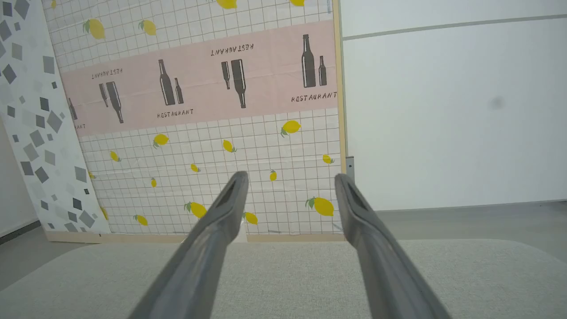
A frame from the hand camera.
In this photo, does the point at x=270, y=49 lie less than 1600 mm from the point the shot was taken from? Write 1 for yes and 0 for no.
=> 1
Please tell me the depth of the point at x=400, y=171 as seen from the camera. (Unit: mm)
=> ~1011 mm
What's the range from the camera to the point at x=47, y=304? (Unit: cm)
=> ~35.3 cm
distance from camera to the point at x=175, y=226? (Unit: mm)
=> ~1109 mm
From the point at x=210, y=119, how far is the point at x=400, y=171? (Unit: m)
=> ~0.881 m
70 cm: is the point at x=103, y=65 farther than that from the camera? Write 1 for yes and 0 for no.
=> 1
